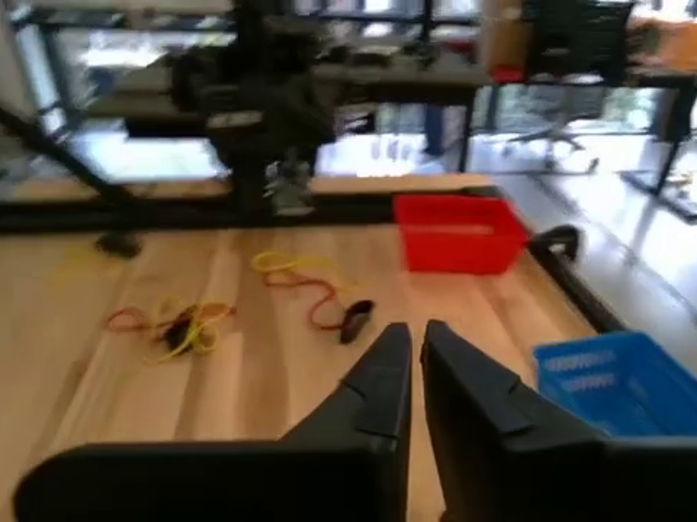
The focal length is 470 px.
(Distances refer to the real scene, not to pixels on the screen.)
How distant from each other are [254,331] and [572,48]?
83.53 inches

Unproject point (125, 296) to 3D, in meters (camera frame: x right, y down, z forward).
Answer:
(-0.238, 0.038, 0.519)

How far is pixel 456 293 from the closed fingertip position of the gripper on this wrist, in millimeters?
440

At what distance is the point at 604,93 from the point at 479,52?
4.302 ft

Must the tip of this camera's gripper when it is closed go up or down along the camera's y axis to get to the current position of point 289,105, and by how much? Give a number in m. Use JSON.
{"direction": "up", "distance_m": 0.160}

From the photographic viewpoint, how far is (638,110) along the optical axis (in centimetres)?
336.1

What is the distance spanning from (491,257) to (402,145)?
2979 millimetres

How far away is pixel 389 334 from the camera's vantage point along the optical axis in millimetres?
96

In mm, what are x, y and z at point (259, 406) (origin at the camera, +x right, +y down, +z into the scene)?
(-73, 120, 393)

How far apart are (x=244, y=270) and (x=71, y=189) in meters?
0.35

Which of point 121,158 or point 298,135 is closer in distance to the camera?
point 298,135

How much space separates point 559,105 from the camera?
3.09 metres

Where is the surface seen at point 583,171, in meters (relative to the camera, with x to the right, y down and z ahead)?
(1.672, -0.636, 3.252)

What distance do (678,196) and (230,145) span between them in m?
3.33

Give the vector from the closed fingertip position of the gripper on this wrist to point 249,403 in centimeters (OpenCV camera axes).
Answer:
(-9.9, 10.0, 28.8)

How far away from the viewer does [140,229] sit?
64.6 centimetres

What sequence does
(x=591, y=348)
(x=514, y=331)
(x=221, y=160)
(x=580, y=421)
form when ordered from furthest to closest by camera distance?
(x=221, y=160) > (x=514, y=331) > (x=591, y=348) > (x=580, y=421)

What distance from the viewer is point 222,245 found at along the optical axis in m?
0.62

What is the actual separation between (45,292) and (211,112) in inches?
10.98

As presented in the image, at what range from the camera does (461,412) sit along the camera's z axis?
7.1 centimetres

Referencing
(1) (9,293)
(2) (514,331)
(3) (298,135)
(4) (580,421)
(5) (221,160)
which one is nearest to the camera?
(4) (580,421)

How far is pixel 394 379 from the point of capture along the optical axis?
0.07 m

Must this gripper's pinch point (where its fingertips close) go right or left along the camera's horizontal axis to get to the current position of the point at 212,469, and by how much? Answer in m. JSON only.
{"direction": "left", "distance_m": 0.027}

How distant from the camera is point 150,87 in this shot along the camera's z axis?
1.02 meters

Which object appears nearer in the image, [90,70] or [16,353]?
[16,353]

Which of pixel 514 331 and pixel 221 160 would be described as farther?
pixel 221 160

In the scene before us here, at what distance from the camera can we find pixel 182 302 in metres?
0.51
